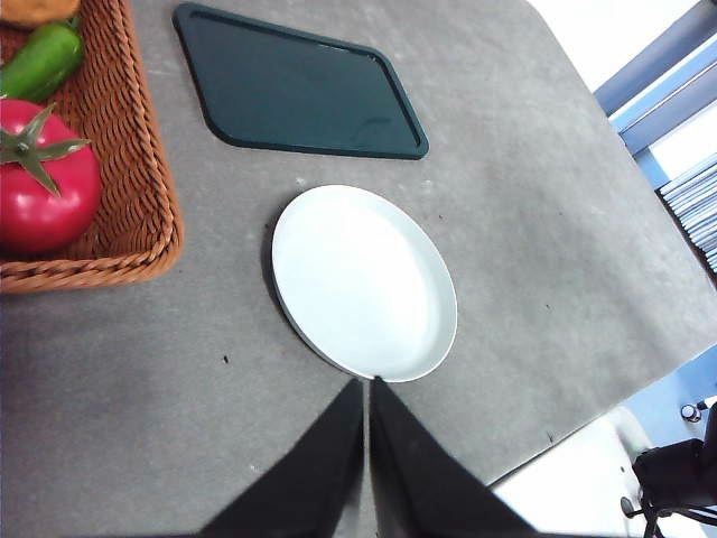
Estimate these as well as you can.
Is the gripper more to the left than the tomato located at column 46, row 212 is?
no

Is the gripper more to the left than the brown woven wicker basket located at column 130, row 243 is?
no

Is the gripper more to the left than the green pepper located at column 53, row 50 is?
no

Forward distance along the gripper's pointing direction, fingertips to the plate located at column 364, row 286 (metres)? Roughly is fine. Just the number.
0.31

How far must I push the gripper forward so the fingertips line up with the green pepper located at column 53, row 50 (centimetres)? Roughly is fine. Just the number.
26

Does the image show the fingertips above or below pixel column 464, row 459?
above

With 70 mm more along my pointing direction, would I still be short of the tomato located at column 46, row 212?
yes

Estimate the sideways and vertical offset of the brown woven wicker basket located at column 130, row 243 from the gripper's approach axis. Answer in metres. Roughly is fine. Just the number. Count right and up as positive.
[-0.14, -0.02]

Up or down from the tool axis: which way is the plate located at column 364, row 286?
down

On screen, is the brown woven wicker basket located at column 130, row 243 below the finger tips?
no

